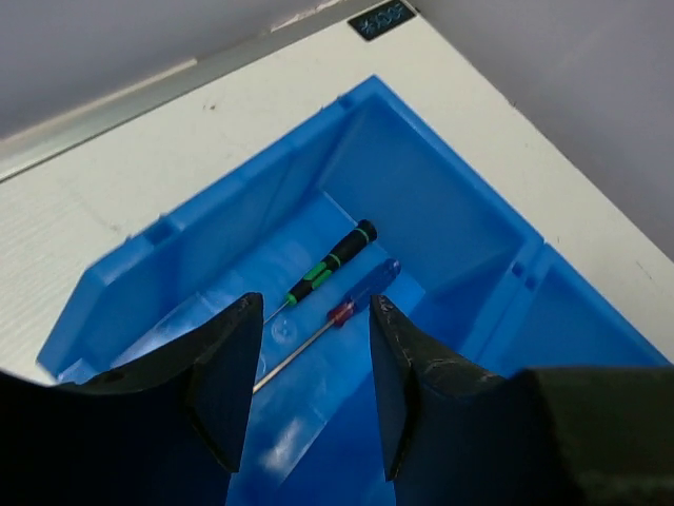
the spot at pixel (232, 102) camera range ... 348 mm
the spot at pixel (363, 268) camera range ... 328 mm
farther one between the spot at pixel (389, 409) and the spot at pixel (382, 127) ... the spot at pixel (382, 127)
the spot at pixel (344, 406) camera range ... 279 mm
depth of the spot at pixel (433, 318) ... 294 mm
